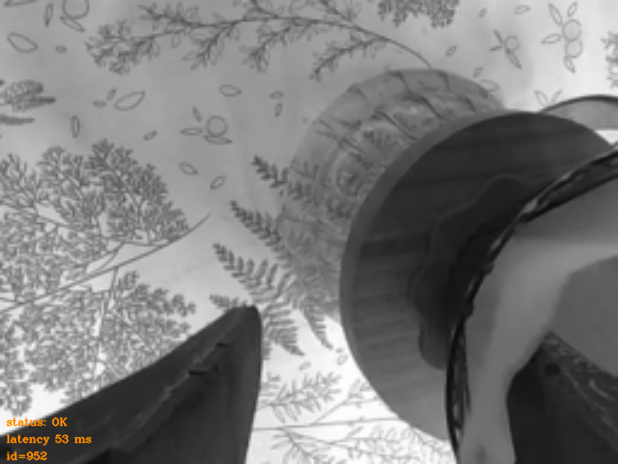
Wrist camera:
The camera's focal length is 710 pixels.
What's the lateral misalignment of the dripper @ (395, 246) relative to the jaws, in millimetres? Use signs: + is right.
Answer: 4
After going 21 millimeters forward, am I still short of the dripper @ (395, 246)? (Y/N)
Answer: Y.
